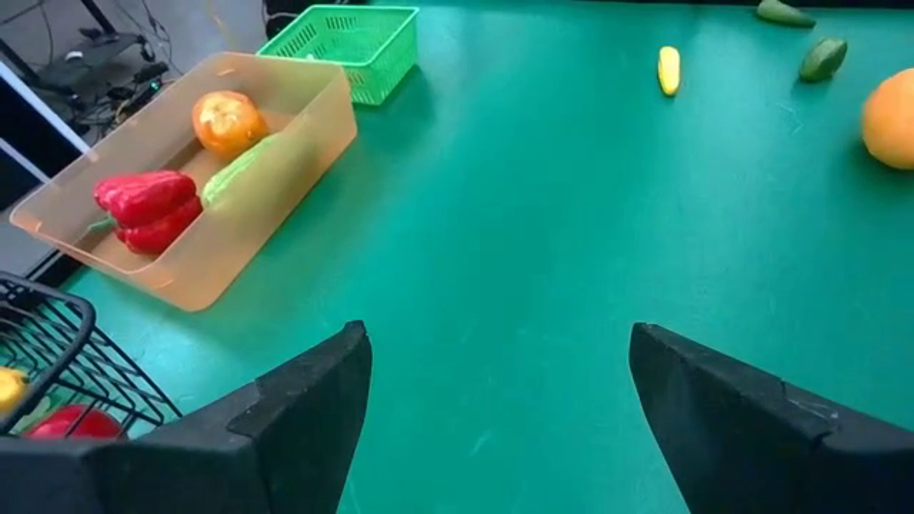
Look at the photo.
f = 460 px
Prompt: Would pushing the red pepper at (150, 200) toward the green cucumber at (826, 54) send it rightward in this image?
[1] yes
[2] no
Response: 1

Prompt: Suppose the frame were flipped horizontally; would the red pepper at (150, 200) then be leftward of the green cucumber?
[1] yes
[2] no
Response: 2

